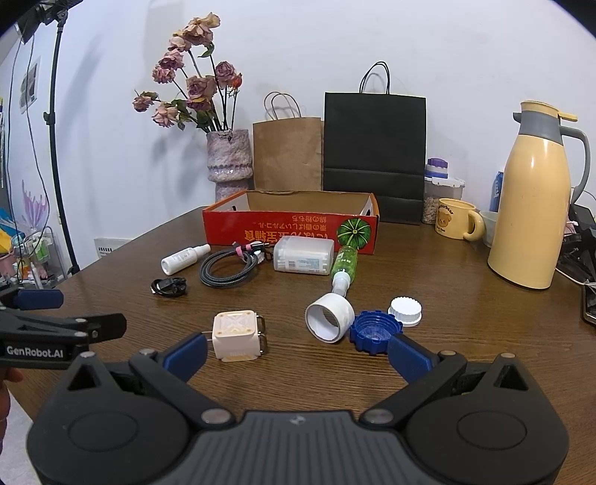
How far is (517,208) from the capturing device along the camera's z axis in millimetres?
338

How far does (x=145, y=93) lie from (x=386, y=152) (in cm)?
73.2

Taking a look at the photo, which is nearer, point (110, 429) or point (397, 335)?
point (110, 429)

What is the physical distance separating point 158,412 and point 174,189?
40.63 inches

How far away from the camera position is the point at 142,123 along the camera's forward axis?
0.840 meters

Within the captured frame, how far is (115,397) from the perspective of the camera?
0.053m

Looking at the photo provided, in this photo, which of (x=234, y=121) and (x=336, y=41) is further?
(x=234, y=121)

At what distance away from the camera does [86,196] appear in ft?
3.490

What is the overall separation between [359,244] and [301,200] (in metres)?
0.273

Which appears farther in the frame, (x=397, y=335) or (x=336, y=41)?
(x=336, y=41)

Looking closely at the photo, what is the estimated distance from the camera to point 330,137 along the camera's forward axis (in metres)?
0.630

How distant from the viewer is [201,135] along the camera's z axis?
819 millimetres

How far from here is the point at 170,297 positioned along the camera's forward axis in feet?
1.172

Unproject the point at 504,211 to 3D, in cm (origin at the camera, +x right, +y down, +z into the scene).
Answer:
(35.1, -9.9, 37.1)

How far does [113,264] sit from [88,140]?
0.990 metres

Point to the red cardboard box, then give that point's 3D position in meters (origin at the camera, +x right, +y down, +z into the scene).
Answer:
(291,228), at (-0.015, -0.073, 0.488)

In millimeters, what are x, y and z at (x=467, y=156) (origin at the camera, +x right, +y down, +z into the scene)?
(485, -328, 645)

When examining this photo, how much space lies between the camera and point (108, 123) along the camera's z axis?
867 mm
